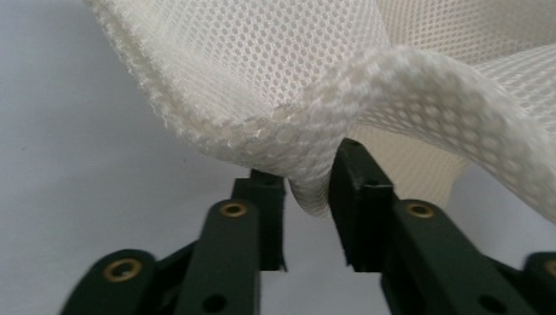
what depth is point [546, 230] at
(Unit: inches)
approx. 11.7 in
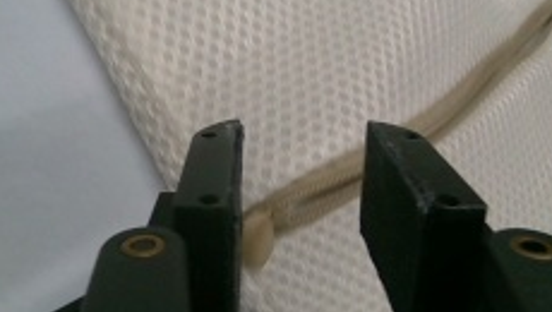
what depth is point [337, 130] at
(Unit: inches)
approx. 7.1 in
